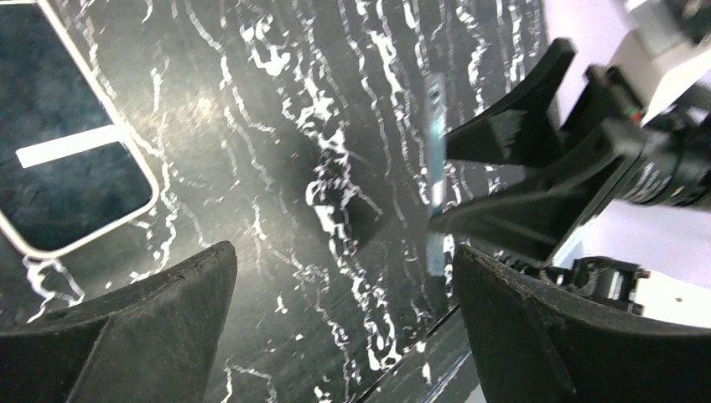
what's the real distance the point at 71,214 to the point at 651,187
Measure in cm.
roughly 34.2 cm
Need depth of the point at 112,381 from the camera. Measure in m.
Close to 0.072 m.
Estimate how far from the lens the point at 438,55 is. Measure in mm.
Close to 421 mm.
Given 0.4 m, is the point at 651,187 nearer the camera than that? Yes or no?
yes
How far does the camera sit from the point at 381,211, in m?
I'd estimate 0.367 m.
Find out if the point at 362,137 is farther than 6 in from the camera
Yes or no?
yes
